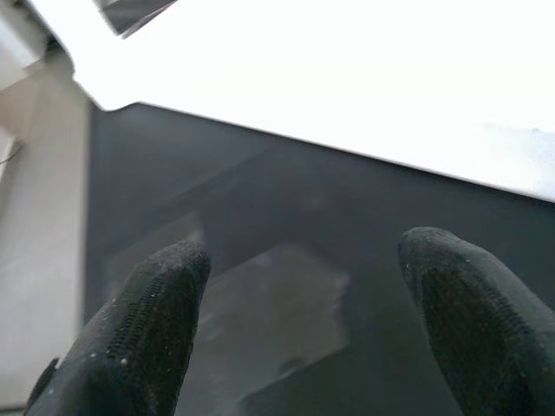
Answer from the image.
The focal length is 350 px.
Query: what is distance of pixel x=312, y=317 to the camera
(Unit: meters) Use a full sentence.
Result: Relative to the camera, pixel x=312, y=317 sits at a depth of 0.186 meters.
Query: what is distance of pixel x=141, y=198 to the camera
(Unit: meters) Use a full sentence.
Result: Relative to the camera, pixel x=141, y=198 sits at a depth of 0.303 meters.
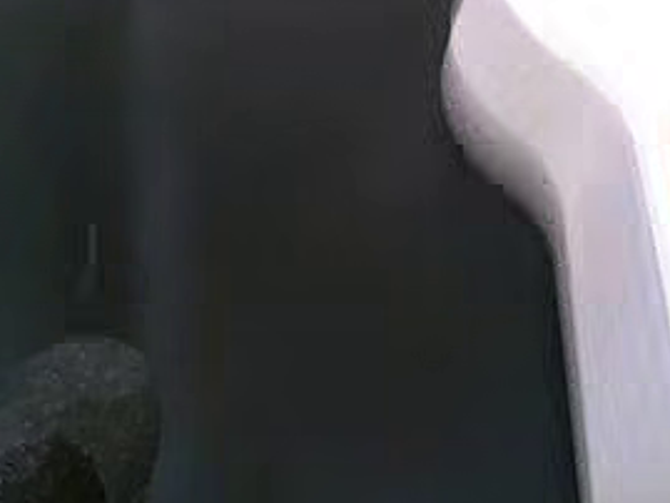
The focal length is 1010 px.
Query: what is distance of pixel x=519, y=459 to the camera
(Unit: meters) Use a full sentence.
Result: Relative to the camera, pixel x=519, y=459 sits at a depth of 0.208 meters.
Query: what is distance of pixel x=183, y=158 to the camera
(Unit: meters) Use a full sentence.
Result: Relative to the camera, pixel x=183, y=158 sits at a depth of 0.226 meters.
